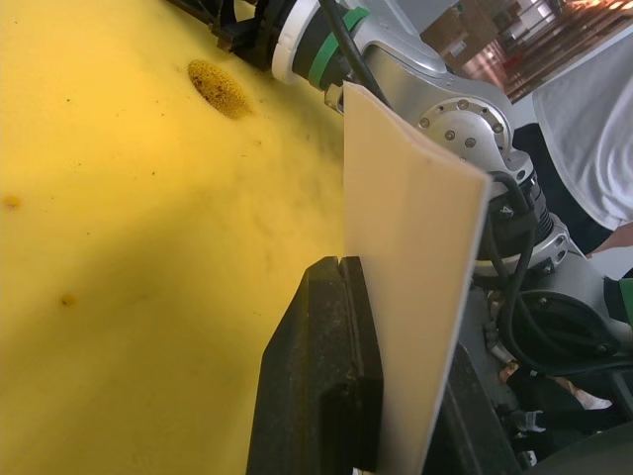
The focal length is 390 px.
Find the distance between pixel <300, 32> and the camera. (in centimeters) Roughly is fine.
23 cm.
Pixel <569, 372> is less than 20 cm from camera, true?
Nope.
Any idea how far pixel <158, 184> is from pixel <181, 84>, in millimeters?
71 mm.
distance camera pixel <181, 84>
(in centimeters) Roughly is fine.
21 cm.
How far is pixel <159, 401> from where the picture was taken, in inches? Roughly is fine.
5 in.
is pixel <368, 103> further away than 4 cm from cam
Yep.
